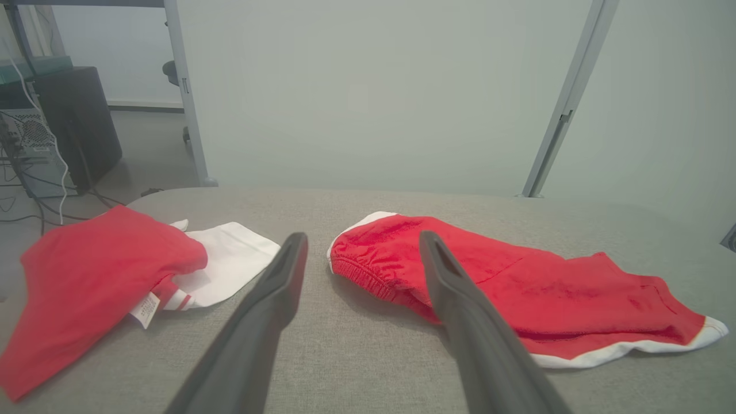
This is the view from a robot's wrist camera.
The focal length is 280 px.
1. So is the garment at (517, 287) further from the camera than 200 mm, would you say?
yes
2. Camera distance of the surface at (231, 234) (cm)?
32.1 cm
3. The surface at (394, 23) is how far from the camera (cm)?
64.6 cm
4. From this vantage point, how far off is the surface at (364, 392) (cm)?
21.5 cm
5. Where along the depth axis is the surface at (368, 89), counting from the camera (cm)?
71.8 cm
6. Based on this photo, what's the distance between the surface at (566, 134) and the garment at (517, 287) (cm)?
76.4 cm
